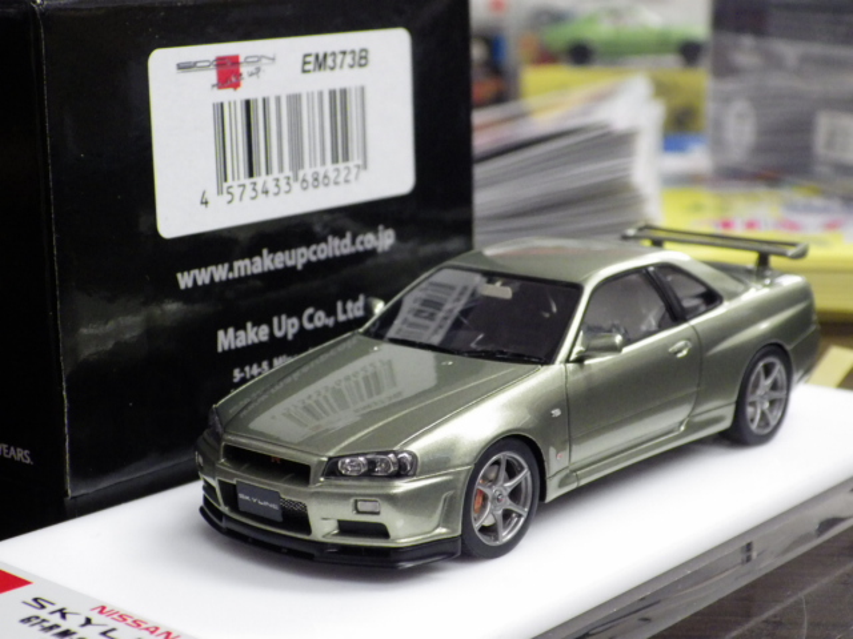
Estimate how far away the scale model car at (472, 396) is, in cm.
24.2
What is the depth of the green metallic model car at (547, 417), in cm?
24.2
